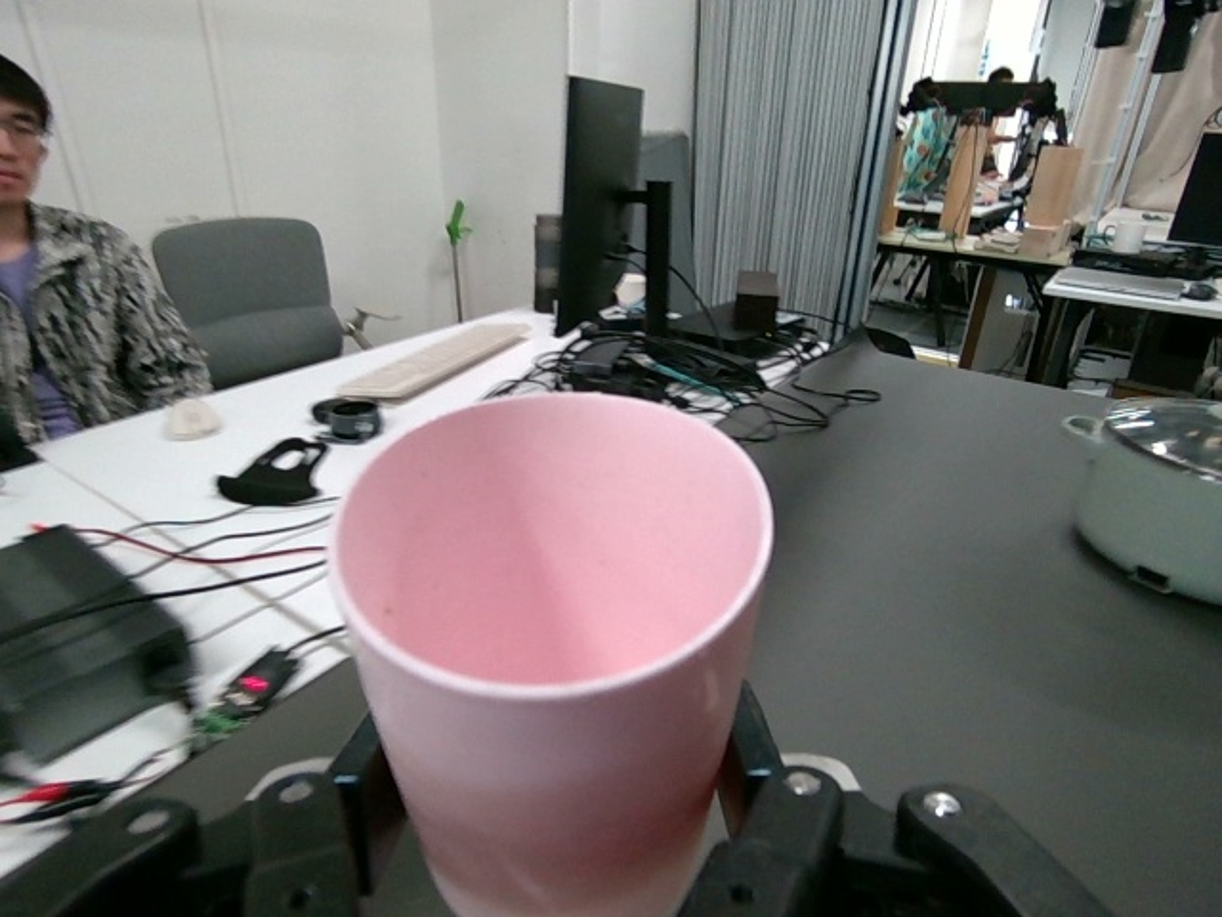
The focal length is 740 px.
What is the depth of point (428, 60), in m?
2.507
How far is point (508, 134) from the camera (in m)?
2.452
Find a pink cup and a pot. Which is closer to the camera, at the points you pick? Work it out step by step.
Pink cup: pixel (548, 558), depth ≈ 15.7 cm
Pot: pixel (1148, 511), depth ≈ 71.2 cm
Compare the depths: 15.7 < 71.2
Closer: pink cup
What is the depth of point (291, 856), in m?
0.093
